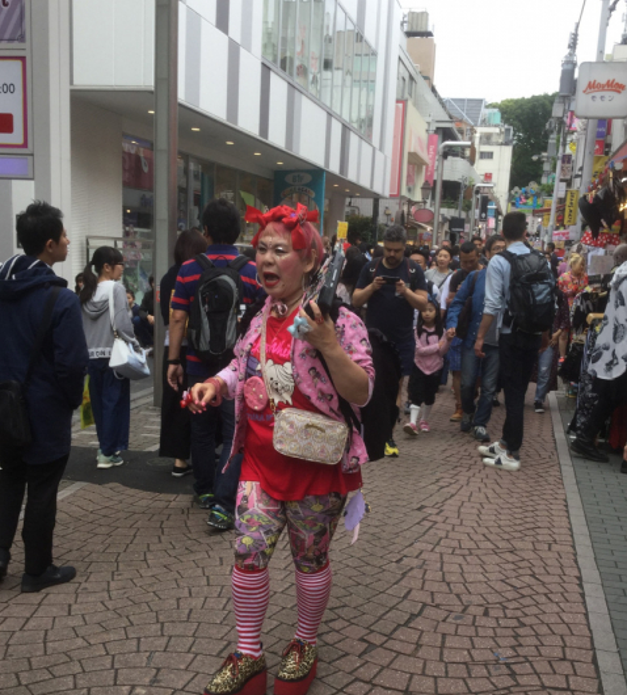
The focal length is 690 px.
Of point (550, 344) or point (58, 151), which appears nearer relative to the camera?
point (58, 151)

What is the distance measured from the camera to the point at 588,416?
6.58 meters

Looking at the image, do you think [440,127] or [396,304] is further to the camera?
[440,127]

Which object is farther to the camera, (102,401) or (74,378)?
(102,401)

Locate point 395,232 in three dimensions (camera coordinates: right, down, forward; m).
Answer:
(0.72, -1.01, 6.07)

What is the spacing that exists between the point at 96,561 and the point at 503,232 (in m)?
4.64

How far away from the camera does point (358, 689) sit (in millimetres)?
2880

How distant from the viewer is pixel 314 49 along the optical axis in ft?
58.3

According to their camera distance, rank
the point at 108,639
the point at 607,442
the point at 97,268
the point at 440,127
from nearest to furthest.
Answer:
the point at 108,639
the point at 97,268
the point at 607,442
the point at 440,127

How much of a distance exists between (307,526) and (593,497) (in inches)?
145

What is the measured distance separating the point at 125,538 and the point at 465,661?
2.24 metres

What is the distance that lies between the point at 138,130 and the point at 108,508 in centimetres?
944

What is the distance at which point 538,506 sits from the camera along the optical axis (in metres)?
5.29

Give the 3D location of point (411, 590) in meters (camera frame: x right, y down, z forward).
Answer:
(0.54, 1.33, 3.79)

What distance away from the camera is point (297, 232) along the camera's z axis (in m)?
2.56

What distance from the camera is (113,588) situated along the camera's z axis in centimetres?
368

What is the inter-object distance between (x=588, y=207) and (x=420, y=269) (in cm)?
352

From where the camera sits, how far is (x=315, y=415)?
2.55 meters

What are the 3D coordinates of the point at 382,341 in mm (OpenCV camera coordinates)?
(276, -24, 2761)

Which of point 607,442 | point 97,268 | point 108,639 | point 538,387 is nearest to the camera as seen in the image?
point 108,639

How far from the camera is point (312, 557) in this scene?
2720 millimetres

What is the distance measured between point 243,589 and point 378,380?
37.3 inches

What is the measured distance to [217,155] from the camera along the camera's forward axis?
1601cm
